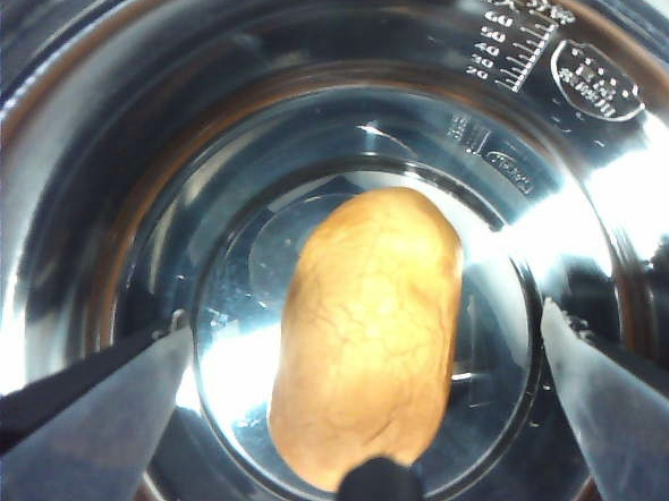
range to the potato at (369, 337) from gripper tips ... 7 millimeters
